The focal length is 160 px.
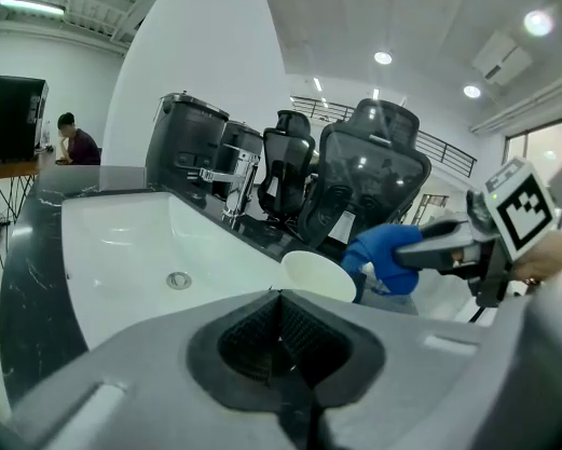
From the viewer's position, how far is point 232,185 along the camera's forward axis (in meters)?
0.397

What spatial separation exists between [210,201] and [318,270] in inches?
16.57

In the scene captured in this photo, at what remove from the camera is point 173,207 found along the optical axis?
1.453 ft

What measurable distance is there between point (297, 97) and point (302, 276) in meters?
6.819

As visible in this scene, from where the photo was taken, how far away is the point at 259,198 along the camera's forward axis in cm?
143.1

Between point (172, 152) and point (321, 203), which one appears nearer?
point (321, 203)

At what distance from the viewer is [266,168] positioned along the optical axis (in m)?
1.394

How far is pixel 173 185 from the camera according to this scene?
1.619 ft

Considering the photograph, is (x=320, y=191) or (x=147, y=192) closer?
(x=147, y=192)

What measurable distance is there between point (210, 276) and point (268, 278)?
0.549 feet

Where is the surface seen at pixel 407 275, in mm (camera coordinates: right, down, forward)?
(166, 69, 181)

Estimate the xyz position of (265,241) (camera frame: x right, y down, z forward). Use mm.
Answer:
(-35, 38, 376)

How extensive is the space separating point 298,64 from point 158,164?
6.098m

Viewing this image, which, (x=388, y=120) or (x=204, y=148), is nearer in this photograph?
(x=388, y=120)

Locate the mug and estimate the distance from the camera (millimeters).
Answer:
(316,272), 163 millimeters

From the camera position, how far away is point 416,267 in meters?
0.163

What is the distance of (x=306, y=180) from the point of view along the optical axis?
1.282m

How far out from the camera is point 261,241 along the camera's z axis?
37.0 cm
